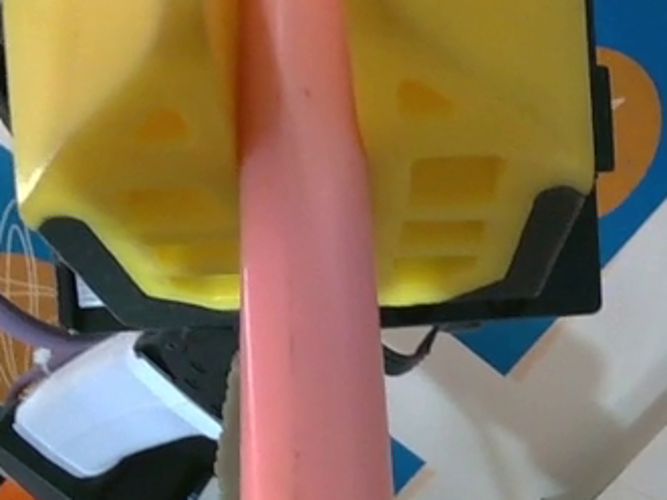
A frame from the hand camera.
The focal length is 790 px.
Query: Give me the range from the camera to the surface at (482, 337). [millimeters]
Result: Approximately 774 millimeters.
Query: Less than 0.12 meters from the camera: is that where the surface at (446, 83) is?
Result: Yes.
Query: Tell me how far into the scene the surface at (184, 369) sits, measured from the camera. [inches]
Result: Approximately 11.7 inches.
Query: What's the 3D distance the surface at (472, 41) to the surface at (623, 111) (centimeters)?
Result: Approximately 71.9 centimeters.
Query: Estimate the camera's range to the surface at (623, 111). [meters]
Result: Approximately 0.723 meters.
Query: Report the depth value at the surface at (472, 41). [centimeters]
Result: Approximately 6.1 centimeters.
